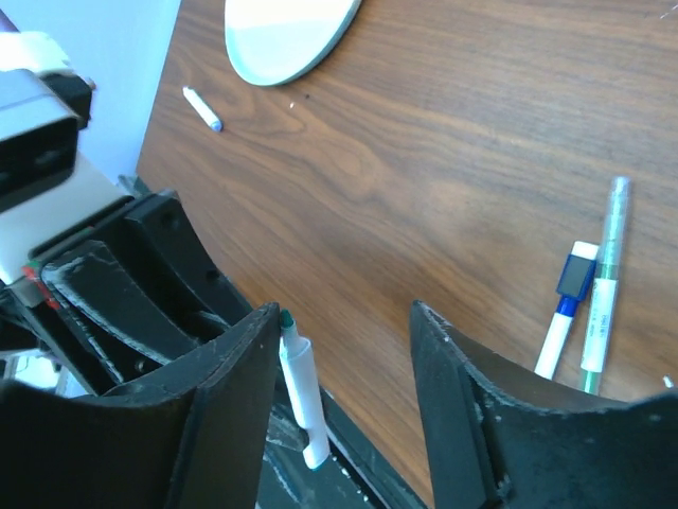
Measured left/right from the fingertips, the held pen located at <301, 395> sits 1.7 cm to the left.
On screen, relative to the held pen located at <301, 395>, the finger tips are higher.
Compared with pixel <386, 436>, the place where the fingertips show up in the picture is higher.
